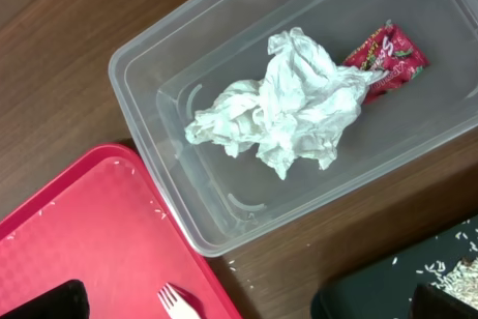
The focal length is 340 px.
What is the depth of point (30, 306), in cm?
7.4
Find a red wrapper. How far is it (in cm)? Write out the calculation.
Position in the image: (388, 52)
Edge pixels: (366, 39), (399, 85)
Apparent size = √((399 - 366)² + (85 - 39)²) = 57 px
Physical size ≈ 5.3 cm
Distance = focal length · physical size / apparent size = 340 · 5.3 / 57 = 31.6 cm
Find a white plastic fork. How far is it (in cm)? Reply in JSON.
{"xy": [181, 311], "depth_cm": 35.5}
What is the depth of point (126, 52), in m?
0.268
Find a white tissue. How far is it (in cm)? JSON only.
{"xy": [287, 112], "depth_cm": 30.4}
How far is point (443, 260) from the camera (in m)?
0.310
